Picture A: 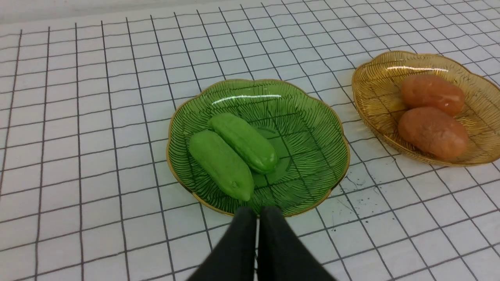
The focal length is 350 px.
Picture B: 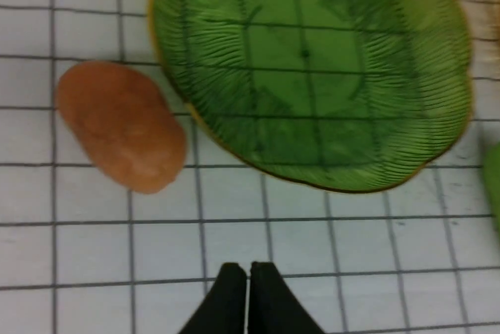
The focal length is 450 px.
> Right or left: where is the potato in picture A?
right
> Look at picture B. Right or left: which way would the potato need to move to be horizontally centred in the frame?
right
